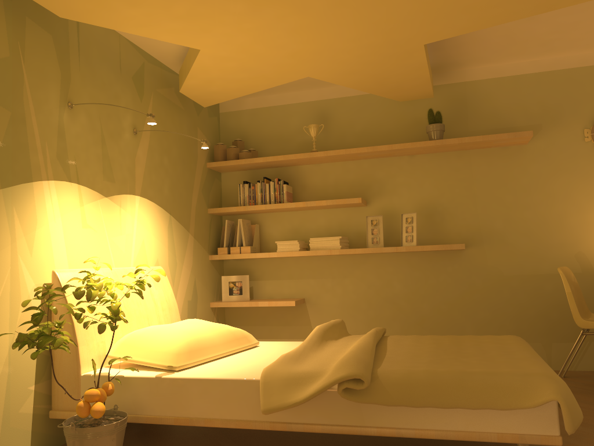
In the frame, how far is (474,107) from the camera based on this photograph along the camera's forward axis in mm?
4162

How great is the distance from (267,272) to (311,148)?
45.6 inches

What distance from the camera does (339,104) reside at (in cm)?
448

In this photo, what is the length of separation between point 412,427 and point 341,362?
371 millimetres

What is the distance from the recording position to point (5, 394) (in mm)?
2315

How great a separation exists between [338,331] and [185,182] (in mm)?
1784

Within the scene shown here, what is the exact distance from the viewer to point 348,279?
4354 millimetres

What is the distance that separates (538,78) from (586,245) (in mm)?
1342

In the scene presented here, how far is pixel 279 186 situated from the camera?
4.34 meters

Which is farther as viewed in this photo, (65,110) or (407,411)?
(65,110)

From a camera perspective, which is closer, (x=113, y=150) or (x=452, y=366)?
(x=452, y=366)

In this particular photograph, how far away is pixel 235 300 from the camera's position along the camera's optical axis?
4381 mm

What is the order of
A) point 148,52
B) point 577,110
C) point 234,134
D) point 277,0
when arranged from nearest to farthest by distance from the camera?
point 277,0 → point 148,52 → point 577,110 → point 234,134

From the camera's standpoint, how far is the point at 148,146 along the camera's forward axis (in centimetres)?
357

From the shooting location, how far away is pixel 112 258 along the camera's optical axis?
3121 mm

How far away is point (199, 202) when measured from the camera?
14.1 ft

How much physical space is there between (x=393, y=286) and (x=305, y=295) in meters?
0.75

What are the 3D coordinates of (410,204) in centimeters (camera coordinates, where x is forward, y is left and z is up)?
(425, -94, 16)

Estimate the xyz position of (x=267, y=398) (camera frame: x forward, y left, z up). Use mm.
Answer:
(2134, 122, -728)

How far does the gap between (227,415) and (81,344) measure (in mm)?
836

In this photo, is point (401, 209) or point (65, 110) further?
point (401, 209)

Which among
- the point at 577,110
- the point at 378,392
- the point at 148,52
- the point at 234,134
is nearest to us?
the point at 378,392

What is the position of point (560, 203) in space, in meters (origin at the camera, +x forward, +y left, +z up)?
(3.94, -2.02, 0.15)
